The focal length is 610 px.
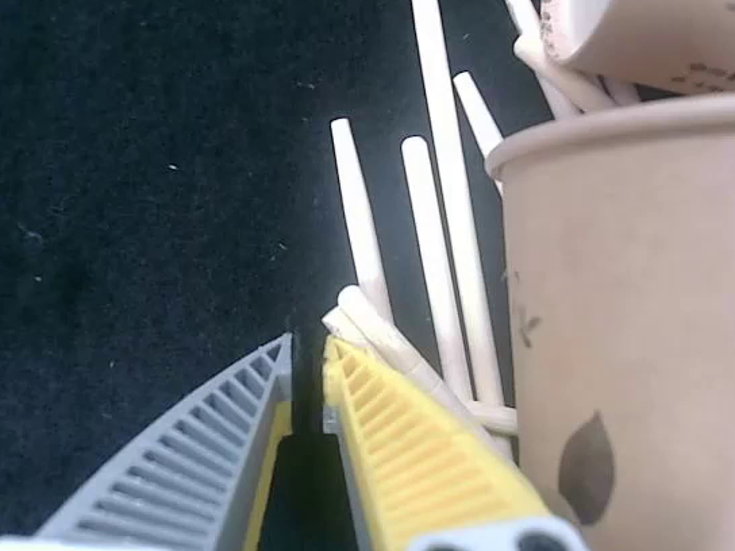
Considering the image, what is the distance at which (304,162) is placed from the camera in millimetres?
135

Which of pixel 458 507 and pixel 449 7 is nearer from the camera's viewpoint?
pixel 458 507

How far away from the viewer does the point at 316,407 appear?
0.429 ft

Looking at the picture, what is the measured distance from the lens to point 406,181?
0.450 feet

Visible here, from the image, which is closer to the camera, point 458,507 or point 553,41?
point 458,507

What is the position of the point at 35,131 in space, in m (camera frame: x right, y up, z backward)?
(-0.071, 0.031, -0.130)

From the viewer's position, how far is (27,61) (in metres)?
0.131

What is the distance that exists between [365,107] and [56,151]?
0.220 feet

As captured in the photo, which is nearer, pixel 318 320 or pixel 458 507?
pixel 458 507

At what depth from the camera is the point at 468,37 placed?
14.0 cm

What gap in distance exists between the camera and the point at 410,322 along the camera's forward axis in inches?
5.37

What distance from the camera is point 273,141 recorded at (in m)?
0.135

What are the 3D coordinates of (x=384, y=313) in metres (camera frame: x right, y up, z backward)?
(0.004, -0.008, -0.135)

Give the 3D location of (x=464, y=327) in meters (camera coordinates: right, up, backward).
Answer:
(0.022, -0.012, -0.138)

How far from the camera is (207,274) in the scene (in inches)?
5.21

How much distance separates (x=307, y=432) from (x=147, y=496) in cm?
4.9

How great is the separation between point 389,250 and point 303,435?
0.145 feet

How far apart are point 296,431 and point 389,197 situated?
2.15 inches

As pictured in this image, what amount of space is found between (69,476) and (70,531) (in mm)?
56

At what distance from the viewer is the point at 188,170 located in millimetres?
133

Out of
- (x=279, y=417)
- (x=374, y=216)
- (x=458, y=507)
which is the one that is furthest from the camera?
(x=374, y=216)

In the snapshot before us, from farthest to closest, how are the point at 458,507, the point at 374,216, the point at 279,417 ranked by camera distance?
1. the point at 374,216
2. the point at 279,417
3. the point at 458,507
